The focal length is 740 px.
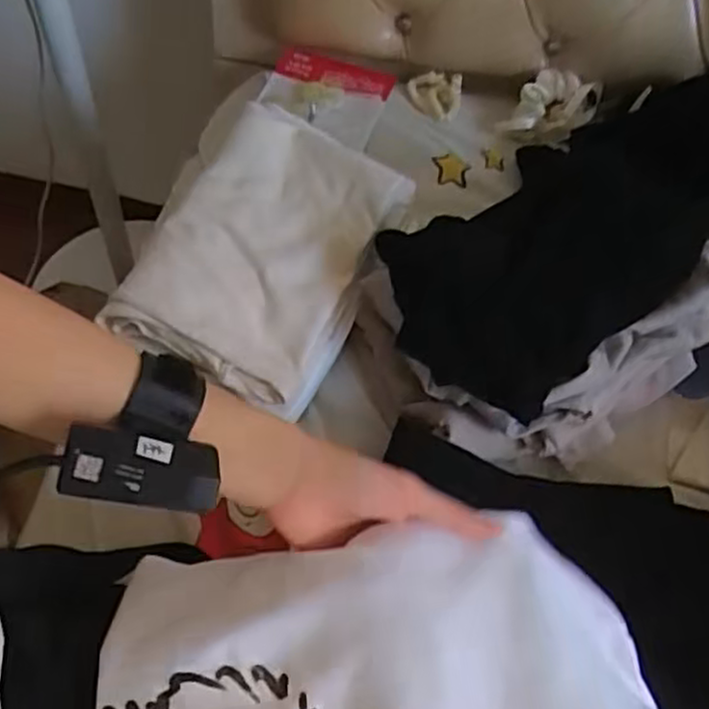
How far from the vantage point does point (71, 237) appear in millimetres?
1204

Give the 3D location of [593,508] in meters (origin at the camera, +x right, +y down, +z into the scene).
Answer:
(0.179, 0.116, 0.569)

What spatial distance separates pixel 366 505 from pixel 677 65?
596mm

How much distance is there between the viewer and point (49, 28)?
0.864 m

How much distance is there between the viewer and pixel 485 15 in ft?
2.430

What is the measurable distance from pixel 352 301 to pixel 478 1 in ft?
1.160

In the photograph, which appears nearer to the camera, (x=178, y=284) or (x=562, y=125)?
(x=178, y=284)

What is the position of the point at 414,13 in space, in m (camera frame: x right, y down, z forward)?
(0.059, -0.340, 0.749)

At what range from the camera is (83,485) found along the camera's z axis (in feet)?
1.066

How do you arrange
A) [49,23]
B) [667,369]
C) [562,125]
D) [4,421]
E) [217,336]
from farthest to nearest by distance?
[49,23] > [562,125] > [667,369] > [217,336] > [4,421]

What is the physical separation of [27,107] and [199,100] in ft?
0.986

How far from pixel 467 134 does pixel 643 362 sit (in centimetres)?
29.7

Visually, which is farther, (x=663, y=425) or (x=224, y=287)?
(x=663, y=425)

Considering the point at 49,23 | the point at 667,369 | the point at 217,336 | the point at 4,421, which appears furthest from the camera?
the point at 49,23

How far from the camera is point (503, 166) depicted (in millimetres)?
743

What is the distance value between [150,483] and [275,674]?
0.115 m

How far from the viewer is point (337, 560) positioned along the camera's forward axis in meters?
0.391

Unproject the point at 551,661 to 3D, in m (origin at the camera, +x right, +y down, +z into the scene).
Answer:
(0.095, 0.149, 0.365)

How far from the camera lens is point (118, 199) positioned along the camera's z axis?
117.3cm

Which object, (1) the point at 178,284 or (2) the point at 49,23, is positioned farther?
(2) the point at 49,23

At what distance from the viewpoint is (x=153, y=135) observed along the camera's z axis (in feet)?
3.303

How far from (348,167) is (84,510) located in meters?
0.358

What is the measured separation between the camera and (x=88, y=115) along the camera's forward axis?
101.5 cm
